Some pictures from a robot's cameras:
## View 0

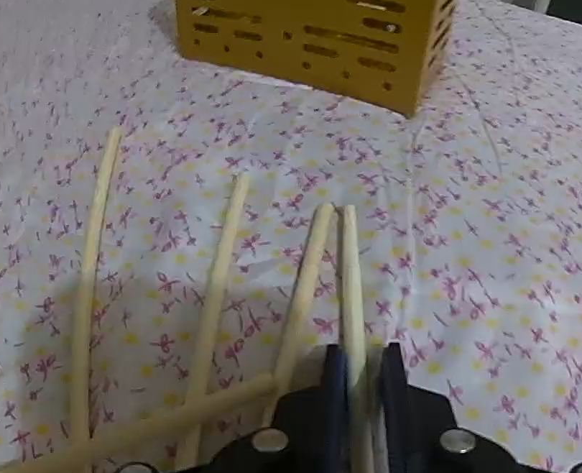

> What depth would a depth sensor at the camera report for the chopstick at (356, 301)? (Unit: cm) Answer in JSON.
{"estimate_cm": 14.0}
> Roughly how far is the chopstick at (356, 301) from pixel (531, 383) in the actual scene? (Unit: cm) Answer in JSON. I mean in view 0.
{"estimate_cm": 6.2}
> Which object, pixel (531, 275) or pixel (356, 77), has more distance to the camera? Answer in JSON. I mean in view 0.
{"estimate": "pixel (356, 77)"}
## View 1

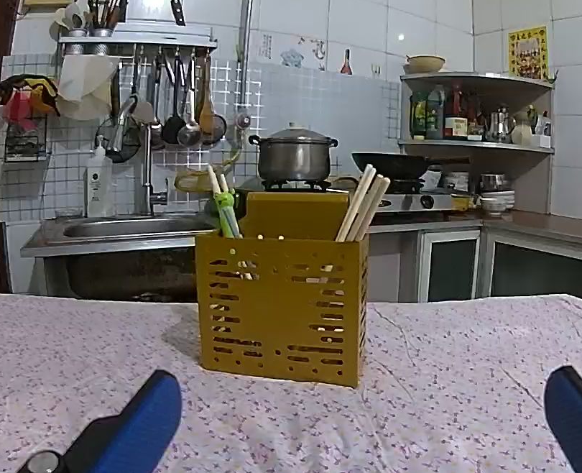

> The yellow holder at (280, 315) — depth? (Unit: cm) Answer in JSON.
{"estimate_cm": 38.8}
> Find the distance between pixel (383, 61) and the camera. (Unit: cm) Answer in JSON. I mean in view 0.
{"estimate_cm": 19.8}
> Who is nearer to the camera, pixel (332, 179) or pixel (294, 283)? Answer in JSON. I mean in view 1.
{"estimate": "pixel (294, 283)"}
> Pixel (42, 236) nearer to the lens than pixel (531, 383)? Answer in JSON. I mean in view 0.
{"estimate": false}
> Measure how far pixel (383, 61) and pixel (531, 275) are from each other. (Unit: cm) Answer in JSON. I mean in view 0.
{"estimate_cm": 12.1}
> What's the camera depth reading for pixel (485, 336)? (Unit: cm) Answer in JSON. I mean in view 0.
{"estimate_cm": 13.0}
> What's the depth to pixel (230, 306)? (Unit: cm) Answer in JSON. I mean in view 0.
{"estimate_cm": 14.1}
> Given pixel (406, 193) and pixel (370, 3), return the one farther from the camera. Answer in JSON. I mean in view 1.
{"estimate": "pixel (370, 3)"}
